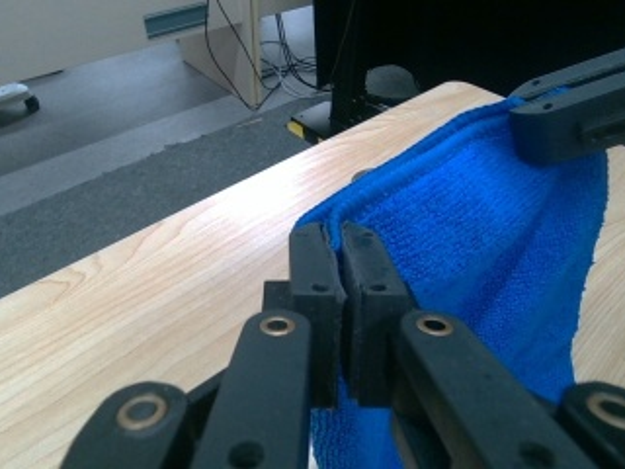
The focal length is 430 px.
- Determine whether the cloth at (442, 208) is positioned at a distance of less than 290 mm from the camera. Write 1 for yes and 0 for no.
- 1
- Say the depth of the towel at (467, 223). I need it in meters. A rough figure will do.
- 0.14 m
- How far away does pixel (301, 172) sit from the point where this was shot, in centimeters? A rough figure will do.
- 41 cm
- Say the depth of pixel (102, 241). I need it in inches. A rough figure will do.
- 44 in
